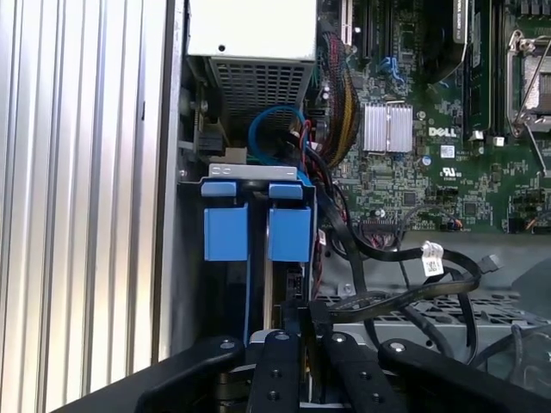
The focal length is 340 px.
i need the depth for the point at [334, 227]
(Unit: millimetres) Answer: roughly 208 mm
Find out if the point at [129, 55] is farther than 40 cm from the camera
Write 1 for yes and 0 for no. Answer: 0
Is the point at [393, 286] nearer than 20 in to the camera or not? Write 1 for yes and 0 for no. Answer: 1
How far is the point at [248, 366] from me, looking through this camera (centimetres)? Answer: roughly 10.6 cm
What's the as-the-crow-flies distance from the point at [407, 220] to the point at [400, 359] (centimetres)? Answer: roughly 23.0 cm
